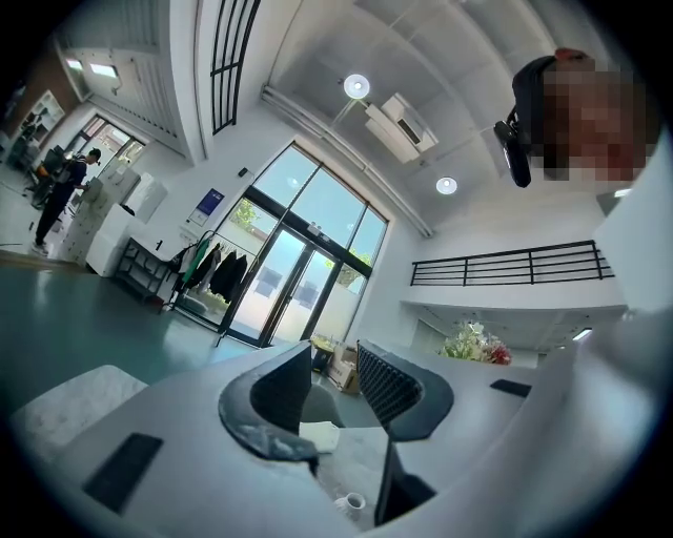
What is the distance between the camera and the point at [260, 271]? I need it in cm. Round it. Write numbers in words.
Two hundred eighty-two centimetres.

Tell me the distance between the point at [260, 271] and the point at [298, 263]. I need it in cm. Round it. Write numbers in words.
Seventy-seven centimetres.

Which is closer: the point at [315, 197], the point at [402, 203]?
The point at [315, 197].

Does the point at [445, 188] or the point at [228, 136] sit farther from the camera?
The point at [445, 188].

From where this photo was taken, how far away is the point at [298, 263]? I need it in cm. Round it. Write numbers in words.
Three hundred twenty-one centimetres.

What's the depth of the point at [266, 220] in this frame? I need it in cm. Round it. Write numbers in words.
Two hundred ninety-eight centimetres.

